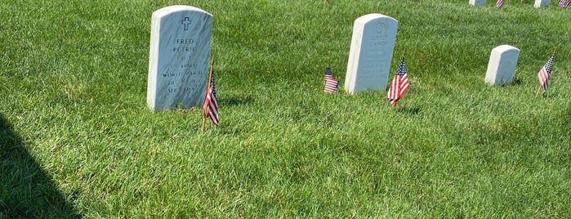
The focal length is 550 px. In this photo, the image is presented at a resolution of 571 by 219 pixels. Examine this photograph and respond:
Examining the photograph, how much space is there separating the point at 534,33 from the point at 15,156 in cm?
1132

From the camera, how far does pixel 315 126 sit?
571 centimetres

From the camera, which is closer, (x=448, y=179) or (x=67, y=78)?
(x=448, y=179)

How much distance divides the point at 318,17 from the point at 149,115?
6.08m

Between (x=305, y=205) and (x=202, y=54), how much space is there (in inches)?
93.8

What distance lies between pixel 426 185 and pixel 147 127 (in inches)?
100

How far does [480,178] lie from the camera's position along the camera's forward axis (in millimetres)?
4906

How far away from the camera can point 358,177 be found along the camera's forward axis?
4680 mm

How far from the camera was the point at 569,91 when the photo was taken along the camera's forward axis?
8219mm

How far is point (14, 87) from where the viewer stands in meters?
5.70

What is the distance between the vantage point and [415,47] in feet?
32.1

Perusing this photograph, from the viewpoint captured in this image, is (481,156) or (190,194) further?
(481,156)

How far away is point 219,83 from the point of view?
6895 mm

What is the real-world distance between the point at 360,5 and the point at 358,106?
5.92m

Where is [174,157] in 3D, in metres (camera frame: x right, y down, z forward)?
(-0.92, 0.39, 4.54)

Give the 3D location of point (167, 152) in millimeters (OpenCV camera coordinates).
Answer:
(-989, 361, 4621)

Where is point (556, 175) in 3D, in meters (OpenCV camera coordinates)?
(2.55, 0.62, 5.16)

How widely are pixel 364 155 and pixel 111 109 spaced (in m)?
2.51

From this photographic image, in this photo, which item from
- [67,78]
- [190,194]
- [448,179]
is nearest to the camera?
[190,194]

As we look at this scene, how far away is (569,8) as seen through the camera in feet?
54.2

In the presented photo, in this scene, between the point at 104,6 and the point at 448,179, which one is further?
the point at 104,6

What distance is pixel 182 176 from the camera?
427 centimetres

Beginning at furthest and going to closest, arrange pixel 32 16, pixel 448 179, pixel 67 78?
pixel 32 16 > pixel 67 78 > pixel 448 179
